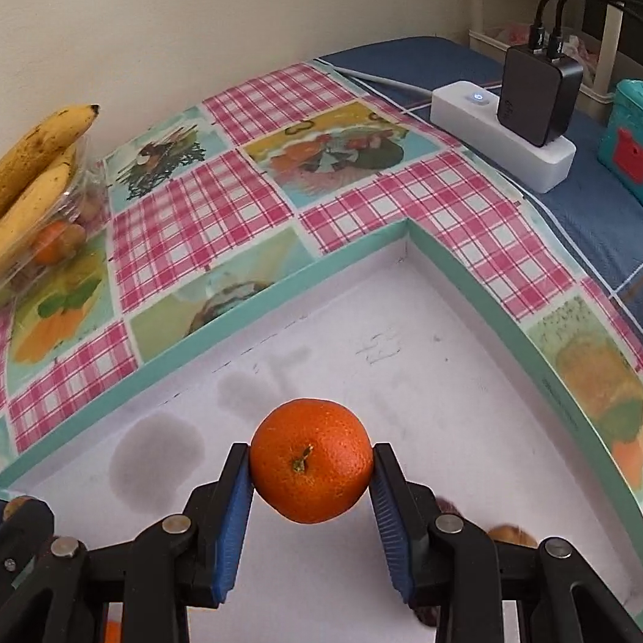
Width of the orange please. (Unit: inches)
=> approx. 1.4 inches
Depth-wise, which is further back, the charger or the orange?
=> the charger
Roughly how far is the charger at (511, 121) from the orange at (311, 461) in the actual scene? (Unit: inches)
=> approx. 9.8 inches
